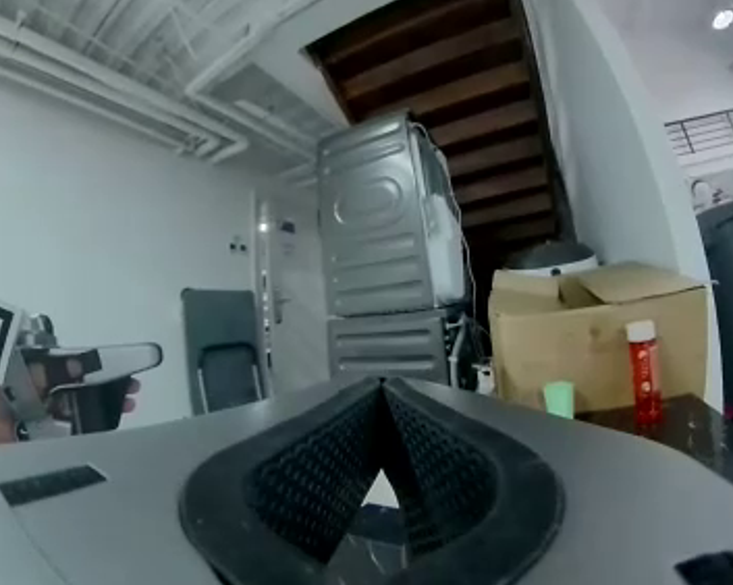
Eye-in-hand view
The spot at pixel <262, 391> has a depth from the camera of 249 centimeters.
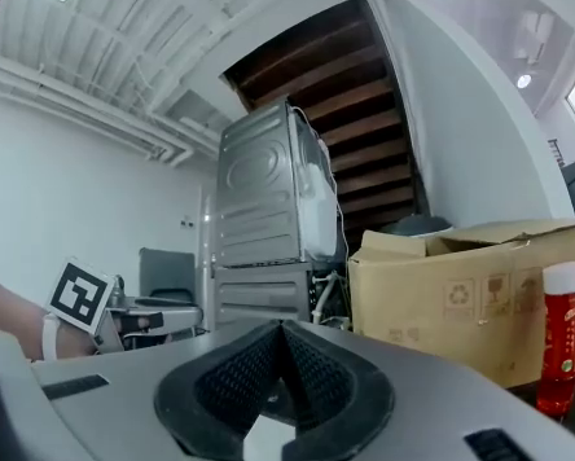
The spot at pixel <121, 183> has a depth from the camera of 166 centimeters.
